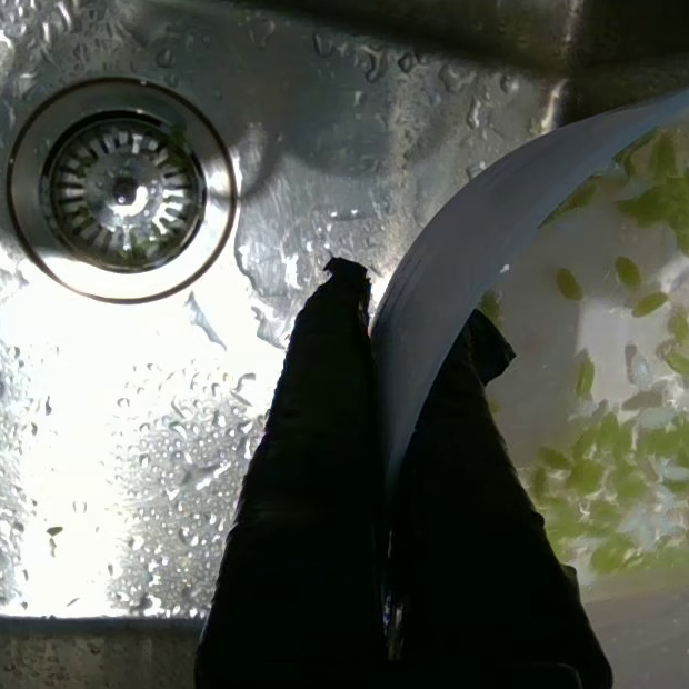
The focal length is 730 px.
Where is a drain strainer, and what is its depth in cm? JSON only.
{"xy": [119, 165], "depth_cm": 37.9}
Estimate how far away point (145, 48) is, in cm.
36.0
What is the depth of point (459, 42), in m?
0.386
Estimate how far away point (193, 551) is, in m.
0.458
